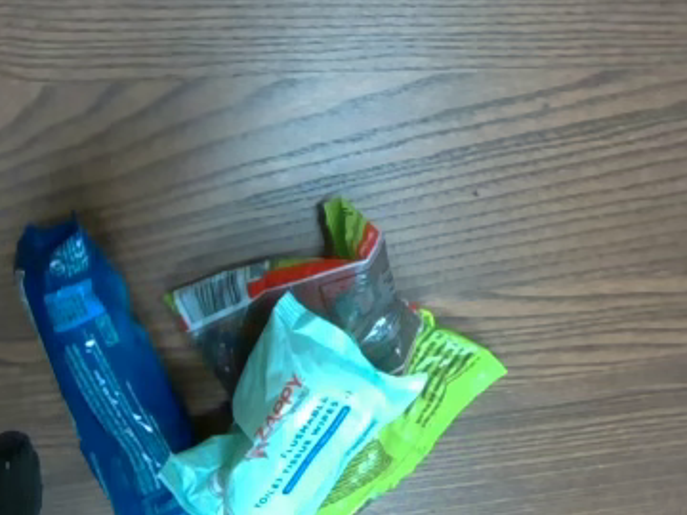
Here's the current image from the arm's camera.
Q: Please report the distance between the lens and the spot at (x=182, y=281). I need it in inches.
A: Close to 12.6in.
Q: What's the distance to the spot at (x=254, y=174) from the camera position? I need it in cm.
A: I'd estimate 32.0cm.
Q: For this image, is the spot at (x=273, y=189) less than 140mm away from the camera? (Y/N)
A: N
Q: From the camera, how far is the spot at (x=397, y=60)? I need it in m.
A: Roughly 0.325m.
